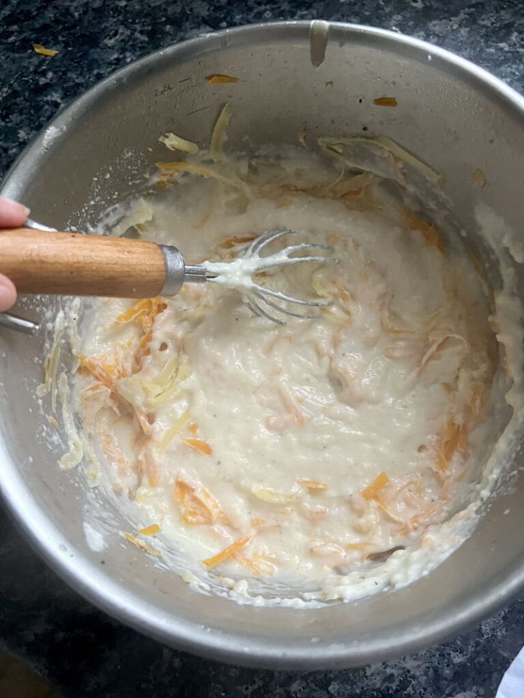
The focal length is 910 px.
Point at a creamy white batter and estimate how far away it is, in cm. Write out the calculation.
Pixel: (297, 388)
Opposite edges: (269, 165), (318, 598)
Apparent size = √((318 - 269)² + (598 - 165)²) = 436 px
Actual size ≈ 18.5 cm
Distance = focal length × actual size / apparent size = 910 × 18.5 / 436 = 38.6 cm
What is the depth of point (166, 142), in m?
0.379
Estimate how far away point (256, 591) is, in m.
0.348
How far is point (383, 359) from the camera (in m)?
0.392
